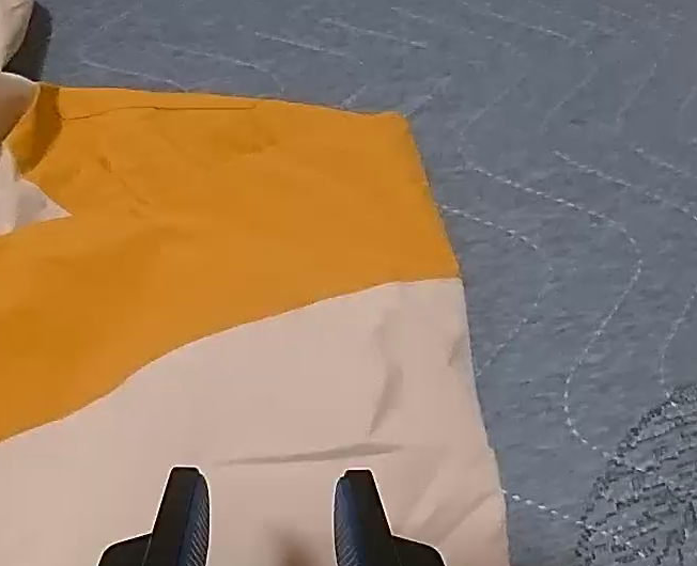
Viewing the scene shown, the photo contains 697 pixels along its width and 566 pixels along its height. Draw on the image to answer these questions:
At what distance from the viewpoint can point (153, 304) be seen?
24.9 centimetres

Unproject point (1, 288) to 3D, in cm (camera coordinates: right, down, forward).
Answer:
(-13.9, 0.1, 24.0)

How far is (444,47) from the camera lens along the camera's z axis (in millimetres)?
395

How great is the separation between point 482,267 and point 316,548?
15.1cm

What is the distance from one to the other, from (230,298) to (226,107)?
4.88 inches

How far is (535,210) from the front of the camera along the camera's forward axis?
322mm

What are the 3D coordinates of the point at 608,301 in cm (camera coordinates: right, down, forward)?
(12.2, 0.8, 29.3)

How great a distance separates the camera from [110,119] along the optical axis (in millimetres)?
321

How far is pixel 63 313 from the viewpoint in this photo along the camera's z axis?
0.788 ft

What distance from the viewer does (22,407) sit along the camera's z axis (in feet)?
0.727

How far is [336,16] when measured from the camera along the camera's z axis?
16.19 inches

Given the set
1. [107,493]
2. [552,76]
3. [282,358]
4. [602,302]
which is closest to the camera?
[107,493]

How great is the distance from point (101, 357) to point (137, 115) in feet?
0.482

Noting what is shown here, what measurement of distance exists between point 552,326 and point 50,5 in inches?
16.10

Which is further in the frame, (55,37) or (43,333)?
(55,37)

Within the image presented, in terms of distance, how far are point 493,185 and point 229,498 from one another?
0.202 m

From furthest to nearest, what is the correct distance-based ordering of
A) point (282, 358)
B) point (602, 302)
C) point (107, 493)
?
point (602, 302), point (282, 358), point (107, 493)

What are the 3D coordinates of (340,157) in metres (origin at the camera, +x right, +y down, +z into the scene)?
(-0.003, -0.060, 0.313)

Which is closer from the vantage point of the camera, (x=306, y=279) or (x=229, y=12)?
(x=306, y=279)

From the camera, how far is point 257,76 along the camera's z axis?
0.373 m

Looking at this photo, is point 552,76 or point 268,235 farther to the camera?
point 552,76

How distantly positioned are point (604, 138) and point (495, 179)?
81 mm

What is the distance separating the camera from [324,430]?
232 millimetres
